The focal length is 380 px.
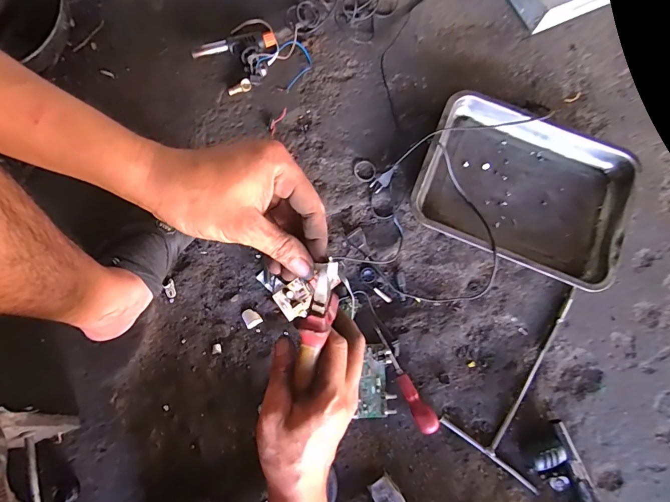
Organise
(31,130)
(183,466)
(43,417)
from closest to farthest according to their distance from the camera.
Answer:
(31,130)
(43,417)
(183,466)

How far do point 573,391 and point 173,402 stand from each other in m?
0.636

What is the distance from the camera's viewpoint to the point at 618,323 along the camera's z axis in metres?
0.646

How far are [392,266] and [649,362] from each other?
44.6 centimetres

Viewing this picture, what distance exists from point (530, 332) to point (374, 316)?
0.258 m

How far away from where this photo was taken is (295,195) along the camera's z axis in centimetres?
28.9

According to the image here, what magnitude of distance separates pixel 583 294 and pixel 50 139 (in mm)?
733

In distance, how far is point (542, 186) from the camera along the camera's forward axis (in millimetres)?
689

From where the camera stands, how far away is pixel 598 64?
75.0 cm

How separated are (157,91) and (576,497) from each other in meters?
0.978

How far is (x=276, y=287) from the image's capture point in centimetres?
64.8

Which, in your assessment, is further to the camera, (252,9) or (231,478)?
(252,9)

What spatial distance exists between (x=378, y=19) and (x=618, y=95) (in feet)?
1.581

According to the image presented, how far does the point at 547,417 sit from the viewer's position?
1.991ft

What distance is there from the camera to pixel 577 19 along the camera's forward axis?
766 mm

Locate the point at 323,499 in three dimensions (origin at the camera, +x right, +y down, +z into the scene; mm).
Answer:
(-10, 217, 335)

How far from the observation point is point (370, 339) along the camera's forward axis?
0.632 metres

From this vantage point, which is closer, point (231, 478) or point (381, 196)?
point (231, 478)

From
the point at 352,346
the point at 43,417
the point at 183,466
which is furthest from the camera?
the point at 183,466

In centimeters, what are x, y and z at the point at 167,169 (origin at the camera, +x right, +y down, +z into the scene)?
(-11.4, -5.6, 26.1)

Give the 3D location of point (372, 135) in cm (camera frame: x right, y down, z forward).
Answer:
(6.7, -21.0, 69.6)

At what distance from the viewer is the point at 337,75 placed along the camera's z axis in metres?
0.714

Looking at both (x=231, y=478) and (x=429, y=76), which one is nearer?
(x=231, y=478)
